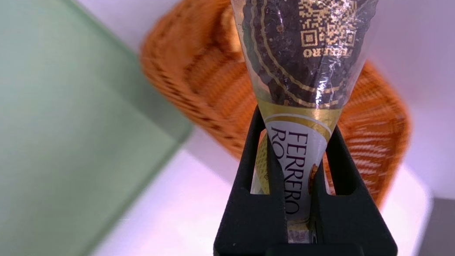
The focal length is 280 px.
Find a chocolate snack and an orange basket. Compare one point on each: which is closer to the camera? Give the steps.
Chocolate snack: pixel (311, 3), depth: about 7.1 cm
Orange basket: pixel (192, 60), depth: about 31.2 cm
Compare the depths: 7.1 < 31.2
Closer to the camera: chocolate snack
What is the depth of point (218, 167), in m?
0.32
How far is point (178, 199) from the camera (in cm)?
29.8
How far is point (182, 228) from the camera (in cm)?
29.5
